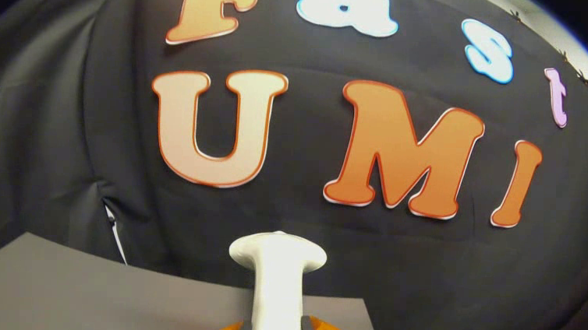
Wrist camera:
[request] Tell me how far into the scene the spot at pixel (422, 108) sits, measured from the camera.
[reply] 557 millimeters
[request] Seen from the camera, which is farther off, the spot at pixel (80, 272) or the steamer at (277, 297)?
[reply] The spot at pixel (80, 272)
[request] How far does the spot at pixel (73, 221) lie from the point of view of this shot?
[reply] 551 millimeters
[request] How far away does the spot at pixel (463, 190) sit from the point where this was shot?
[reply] 581 millimeters
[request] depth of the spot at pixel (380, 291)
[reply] 646 millimeters
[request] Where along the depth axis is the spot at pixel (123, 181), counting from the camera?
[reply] 657 millimeters
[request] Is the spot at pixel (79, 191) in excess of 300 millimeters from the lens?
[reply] Yes
